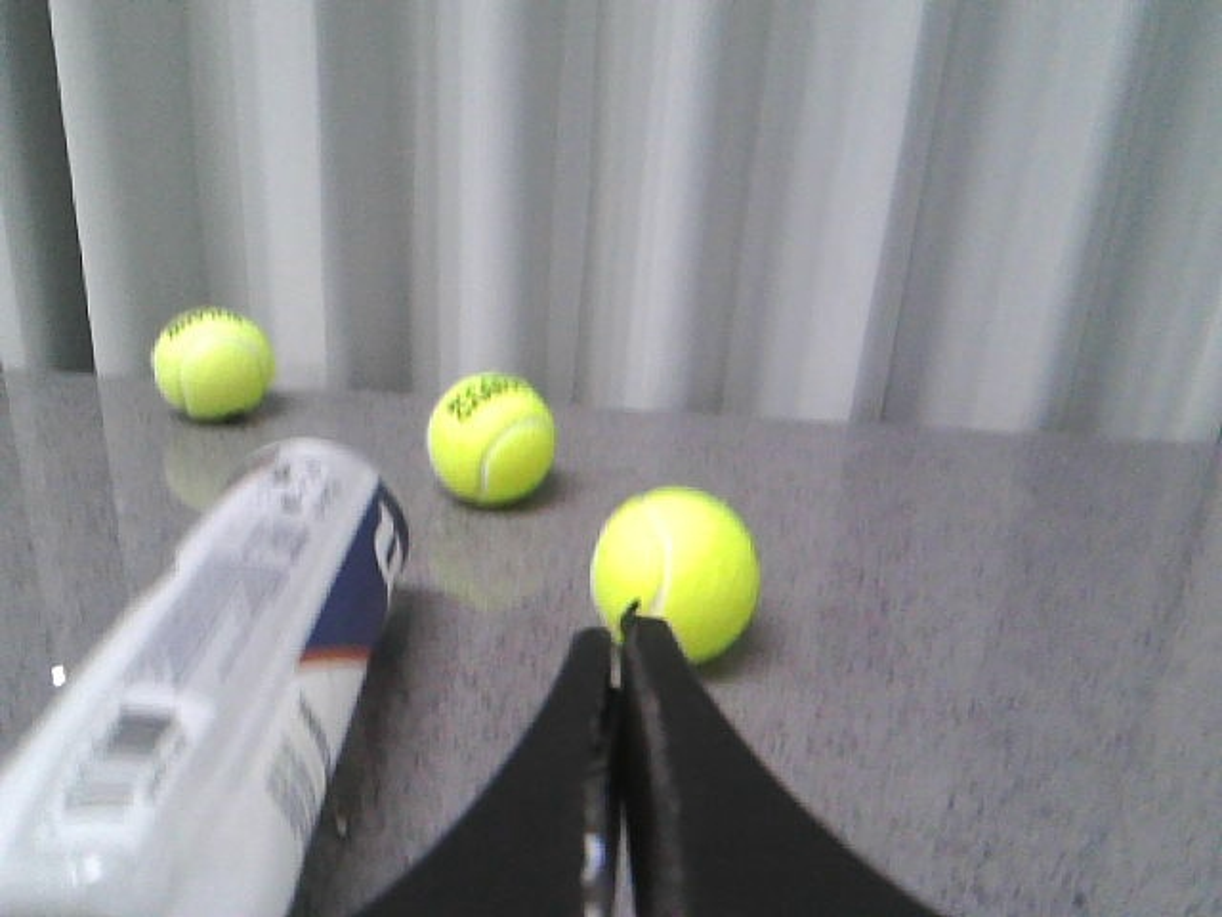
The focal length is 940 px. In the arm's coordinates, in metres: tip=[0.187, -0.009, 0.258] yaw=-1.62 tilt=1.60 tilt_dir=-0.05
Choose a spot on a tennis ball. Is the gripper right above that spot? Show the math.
Tennis ball: at (676, 558)
Spot straight below the gripper: below the image
Offset right in the image ≈ 0.027 m
Offset up in the image ≈ 0.217 m
Image right, in the arm's axes = (cos(yaw), sin(yaw)) = (cos(-1.62), sin(-1.62)) = (-0.049, -0.999)
Image up, in the arm's axes = (-sin(yaw), cos(yaw)) = (0.999, -0.049)
Move = offset right × image right + offset up × image up = 0.027 × (-0.049, -0.999) + 0.217 × (0.999, -0.049) = (0.215, -0.038) m
Target = tip + move = (0.187, -0.009) + (0.215, -0.038) = (0.402, -0.047) m
Length of the move = √(0.215² + (-0.038)²) = 0.218 m
Lined up (within 0.02 m)? 0.218 ≥ 0.02, so no
